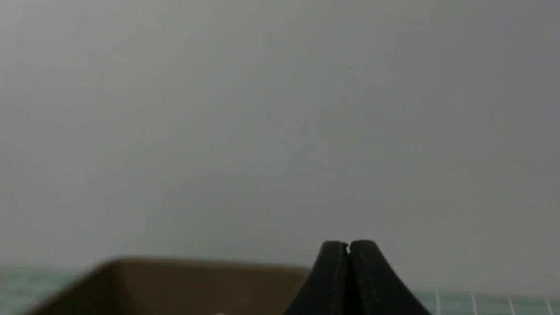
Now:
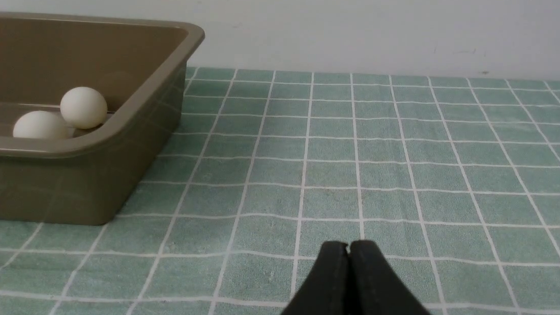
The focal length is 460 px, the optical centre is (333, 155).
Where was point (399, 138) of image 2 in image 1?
out of view
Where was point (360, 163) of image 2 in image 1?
out of view
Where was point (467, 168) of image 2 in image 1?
out of view
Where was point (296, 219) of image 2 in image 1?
out of view
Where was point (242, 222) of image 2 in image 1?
out of view
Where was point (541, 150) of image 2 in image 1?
out of view
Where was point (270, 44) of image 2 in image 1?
hidden
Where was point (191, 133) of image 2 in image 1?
out of view
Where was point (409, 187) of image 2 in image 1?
out of view
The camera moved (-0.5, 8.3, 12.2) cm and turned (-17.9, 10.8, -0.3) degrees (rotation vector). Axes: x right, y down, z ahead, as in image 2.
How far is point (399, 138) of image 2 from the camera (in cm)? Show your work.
Same point in image 1: out of view, so can't triangulate
Depth ≈ 45.6 cm
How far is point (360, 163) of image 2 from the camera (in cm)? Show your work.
Same point in image 1: out of view, so can't triangulate
Depth ≈ 42.3 cm
